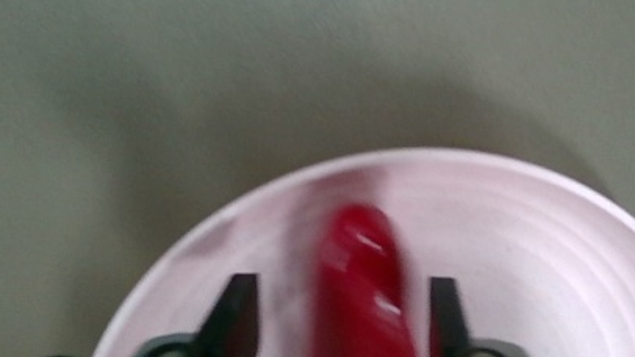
fingertips → the pink plate located at (565,277): 3.1 inches
